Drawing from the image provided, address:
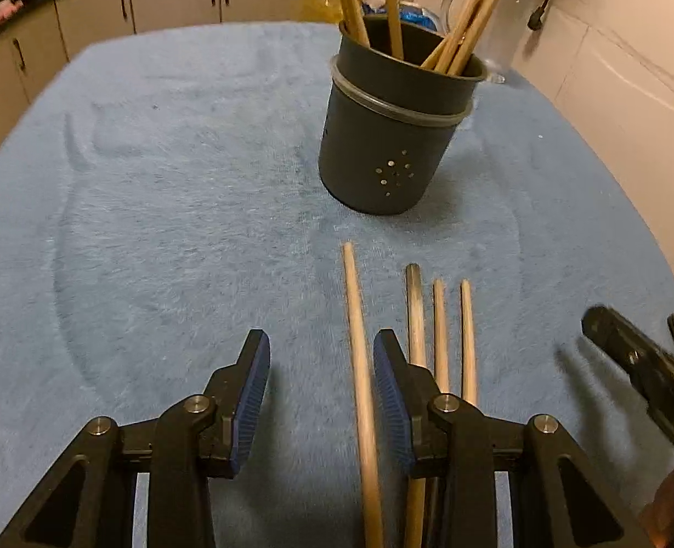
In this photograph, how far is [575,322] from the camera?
187 mm

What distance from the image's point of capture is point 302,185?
210mm

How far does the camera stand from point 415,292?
17.5 centimetres

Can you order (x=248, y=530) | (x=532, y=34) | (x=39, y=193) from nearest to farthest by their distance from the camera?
1. (x=248, y=530)
2. (x=39, y=193)
3. (x=532, y=34)

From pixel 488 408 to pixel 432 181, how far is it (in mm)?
160

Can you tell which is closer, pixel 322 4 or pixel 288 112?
pixel 288 112

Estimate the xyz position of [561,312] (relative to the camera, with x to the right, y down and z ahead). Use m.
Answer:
(0.151, 0.028, 0.190)

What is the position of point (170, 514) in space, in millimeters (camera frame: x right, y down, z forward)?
(-30, 45, 45)

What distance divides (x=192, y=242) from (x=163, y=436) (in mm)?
129

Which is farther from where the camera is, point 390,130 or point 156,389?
point 390,130

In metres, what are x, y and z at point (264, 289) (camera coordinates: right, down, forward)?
(-0.036, 0.008, 0.167)

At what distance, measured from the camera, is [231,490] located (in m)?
0.115

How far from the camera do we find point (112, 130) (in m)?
0.216

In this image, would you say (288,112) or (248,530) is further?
(288,112)

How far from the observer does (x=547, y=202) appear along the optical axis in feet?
0.818

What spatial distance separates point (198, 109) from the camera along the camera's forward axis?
0.241 m

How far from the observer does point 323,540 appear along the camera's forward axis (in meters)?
0.109

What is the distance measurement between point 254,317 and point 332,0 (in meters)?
0.677

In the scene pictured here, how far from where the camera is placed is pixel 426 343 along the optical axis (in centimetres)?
16.5

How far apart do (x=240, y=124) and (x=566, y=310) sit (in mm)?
275

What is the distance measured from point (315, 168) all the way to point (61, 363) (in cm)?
19.7

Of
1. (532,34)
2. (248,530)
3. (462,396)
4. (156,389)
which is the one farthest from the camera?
(532,34)

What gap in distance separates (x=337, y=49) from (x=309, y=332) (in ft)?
1.154
